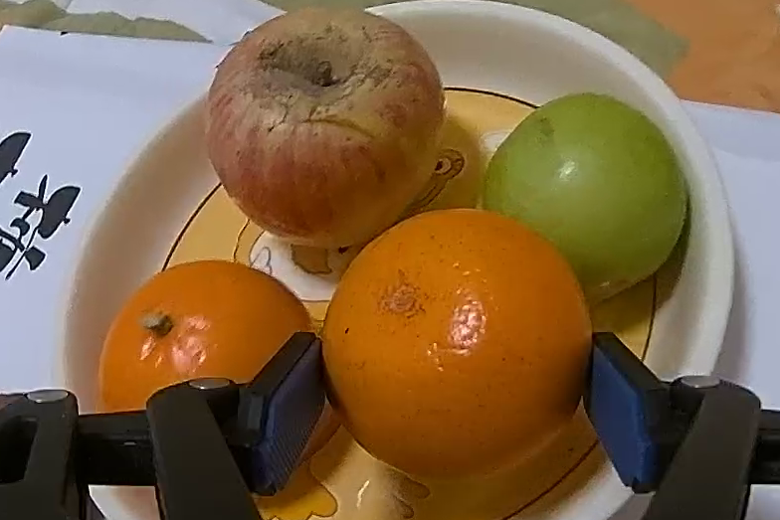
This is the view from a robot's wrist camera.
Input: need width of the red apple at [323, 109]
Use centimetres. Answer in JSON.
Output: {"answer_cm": 6.6}
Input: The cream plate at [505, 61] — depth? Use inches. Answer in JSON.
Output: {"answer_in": 9.9}
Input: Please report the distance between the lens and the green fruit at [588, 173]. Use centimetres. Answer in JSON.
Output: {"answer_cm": 17.6}
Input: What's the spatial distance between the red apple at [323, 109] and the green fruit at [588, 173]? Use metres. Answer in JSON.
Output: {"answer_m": 0.071}
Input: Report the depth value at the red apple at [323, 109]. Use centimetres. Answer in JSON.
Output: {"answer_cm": 19.3}
